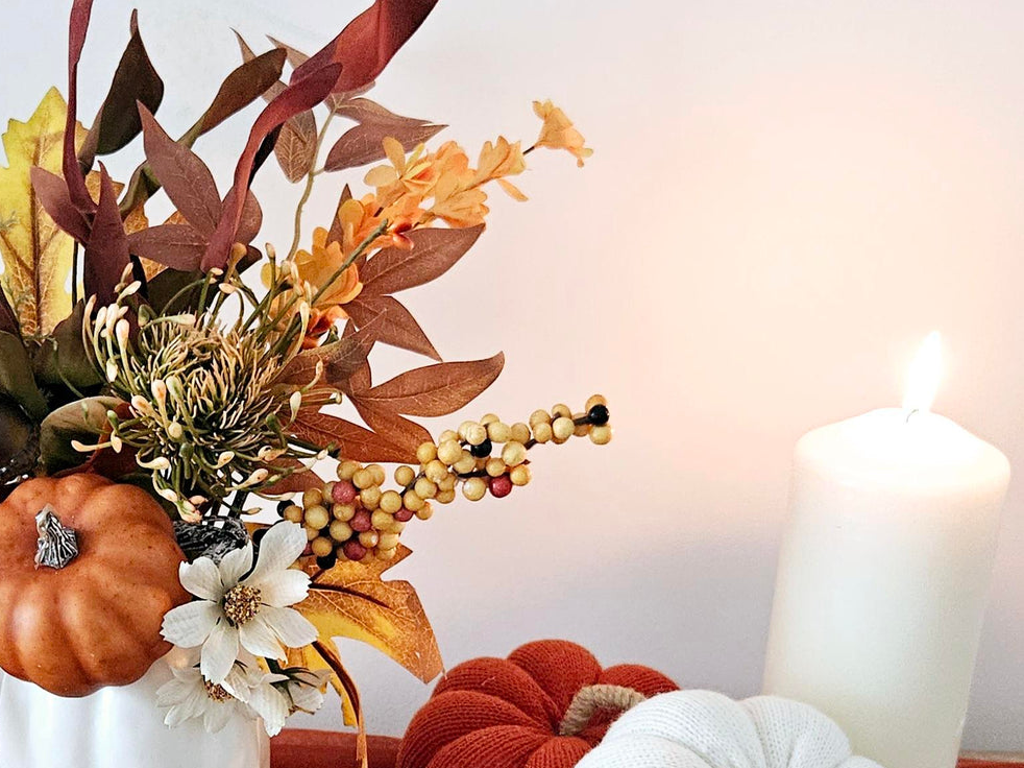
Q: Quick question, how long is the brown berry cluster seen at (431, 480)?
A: 9.7 cm
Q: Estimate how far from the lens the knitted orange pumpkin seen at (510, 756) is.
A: 67.6 cm
